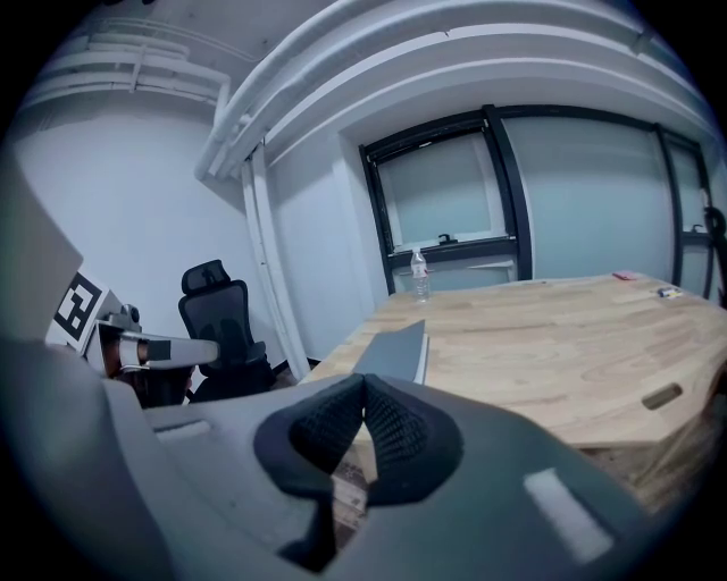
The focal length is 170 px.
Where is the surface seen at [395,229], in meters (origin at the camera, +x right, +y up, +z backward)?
(0.243, 0.452, -1.231)

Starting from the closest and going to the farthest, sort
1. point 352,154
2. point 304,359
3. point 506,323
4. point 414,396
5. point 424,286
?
1. point 414,396
2. point 506,323
3. point 424,286
4. point 352,154
5. point 304,359

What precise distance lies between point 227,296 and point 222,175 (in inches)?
44.66

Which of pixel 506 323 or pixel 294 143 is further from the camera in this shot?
pixel 294 143

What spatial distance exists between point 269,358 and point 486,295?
1891 mm

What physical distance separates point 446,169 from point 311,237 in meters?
1.054

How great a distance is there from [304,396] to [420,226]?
125.8 centimetres

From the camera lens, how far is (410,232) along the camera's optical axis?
1187 millimetres

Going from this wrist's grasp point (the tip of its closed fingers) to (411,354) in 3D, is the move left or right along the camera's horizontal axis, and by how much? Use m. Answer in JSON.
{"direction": "right", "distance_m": 0.097}

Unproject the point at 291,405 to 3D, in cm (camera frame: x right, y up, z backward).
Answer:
(-3.0, -4.8, -6.0)

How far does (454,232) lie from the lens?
41.00 inches

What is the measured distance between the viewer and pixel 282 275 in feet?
4.016

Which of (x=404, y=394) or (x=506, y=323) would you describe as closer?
(x=404, y=394)

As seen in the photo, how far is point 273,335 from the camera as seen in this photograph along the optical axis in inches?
65.33

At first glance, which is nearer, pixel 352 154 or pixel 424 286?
pixel 424 286

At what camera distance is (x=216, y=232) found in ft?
3.875

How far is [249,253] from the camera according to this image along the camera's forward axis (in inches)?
57.61

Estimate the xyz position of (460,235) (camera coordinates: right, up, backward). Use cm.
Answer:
(64.8, 36.5, -102.8)

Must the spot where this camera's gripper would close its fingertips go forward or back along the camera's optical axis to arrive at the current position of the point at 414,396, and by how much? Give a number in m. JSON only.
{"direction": "back", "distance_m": 0.030}

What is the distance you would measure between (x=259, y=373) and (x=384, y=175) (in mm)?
1582

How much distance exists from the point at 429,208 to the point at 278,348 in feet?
6.313

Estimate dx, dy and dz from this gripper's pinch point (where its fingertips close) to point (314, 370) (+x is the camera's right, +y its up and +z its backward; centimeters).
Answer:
(-11.4, -14.5, -28.7)

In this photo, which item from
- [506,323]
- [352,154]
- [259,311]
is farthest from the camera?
[259,311]

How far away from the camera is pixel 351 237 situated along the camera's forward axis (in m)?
1.023

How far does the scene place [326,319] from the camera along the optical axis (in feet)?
4.481

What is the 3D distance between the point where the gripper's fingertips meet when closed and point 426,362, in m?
0.284

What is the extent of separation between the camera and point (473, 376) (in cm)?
26.1
